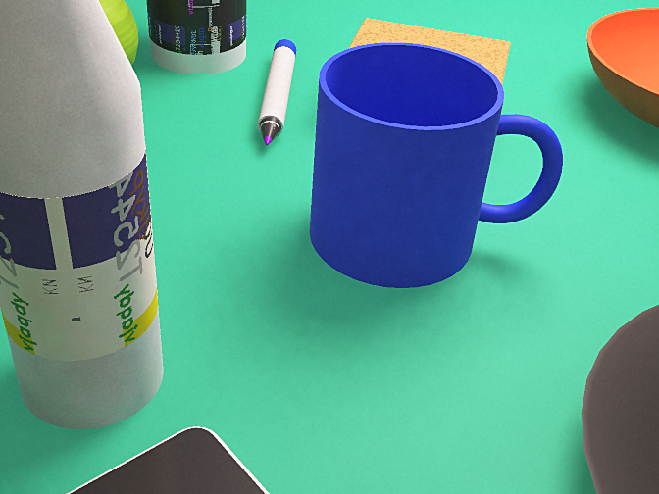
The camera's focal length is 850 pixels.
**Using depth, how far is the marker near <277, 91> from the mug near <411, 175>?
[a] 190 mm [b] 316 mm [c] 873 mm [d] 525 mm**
[a] 190 mm

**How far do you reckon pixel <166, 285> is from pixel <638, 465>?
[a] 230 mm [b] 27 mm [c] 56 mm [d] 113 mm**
[a] 230 mm

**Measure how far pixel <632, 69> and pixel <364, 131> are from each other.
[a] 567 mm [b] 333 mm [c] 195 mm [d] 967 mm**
[b] 333 mm

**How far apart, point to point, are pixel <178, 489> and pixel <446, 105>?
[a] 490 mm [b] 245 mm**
[b] 245 mm

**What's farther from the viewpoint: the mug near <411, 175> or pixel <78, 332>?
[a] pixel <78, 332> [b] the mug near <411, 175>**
[b] the mug near <411, 175>

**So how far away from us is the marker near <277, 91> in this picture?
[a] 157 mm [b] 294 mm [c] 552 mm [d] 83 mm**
[c] 552 mm

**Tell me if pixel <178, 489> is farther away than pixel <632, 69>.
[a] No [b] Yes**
[a] No

